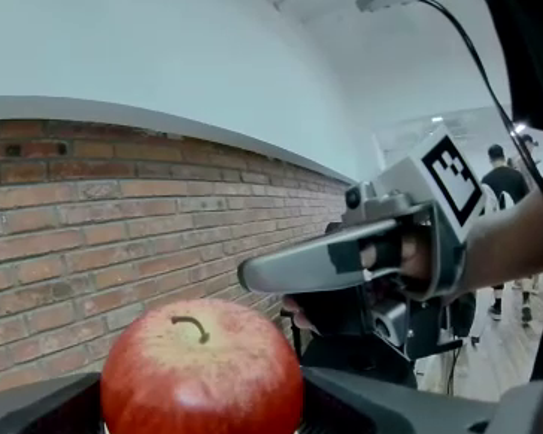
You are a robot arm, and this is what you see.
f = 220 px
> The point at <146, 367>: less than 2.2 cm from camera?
no
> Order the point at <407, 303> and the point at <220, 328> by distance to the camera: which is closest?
point at <220, 328>
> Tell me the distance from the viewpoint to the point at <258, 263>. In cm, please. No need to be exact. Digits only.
15
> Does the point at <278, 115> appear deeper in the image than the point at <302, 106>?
no
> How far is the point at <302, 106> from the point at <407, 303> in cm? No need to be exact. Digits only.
141
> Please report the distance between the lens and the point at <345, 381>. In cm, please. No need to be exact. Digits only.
6
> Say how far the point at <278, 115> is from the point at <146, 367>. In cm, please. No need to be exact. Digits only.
114
